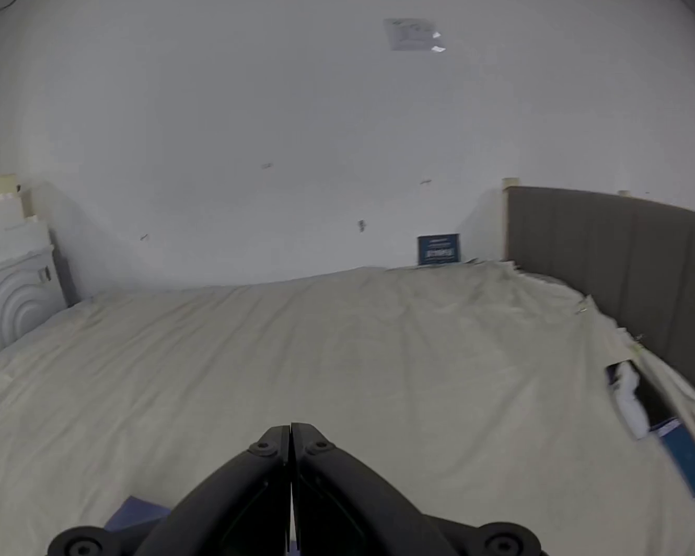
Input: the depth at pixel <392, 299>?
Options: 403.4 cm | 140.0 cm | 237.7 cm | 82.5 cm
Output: 82.5 cm
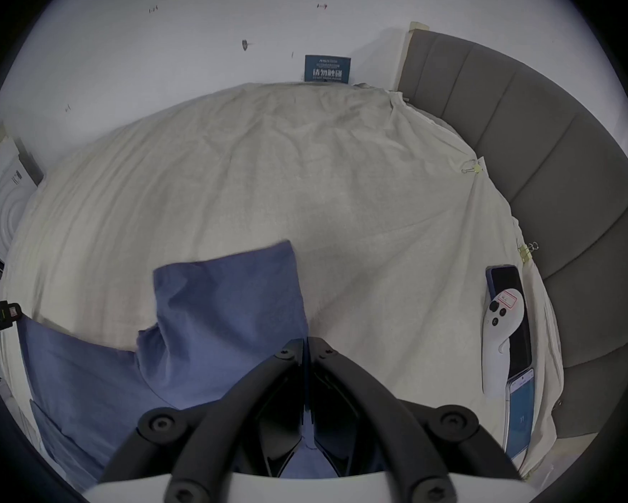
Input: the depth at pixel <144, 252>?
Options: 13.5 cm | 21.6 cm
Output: 21.6 cm
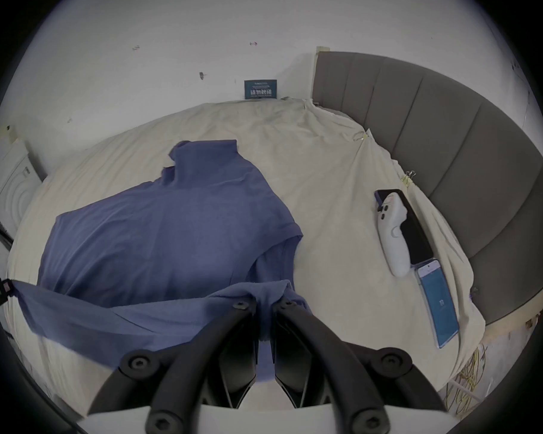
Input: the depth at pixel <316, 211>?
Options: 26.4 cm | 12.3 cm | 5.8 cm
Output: 26.4 cm
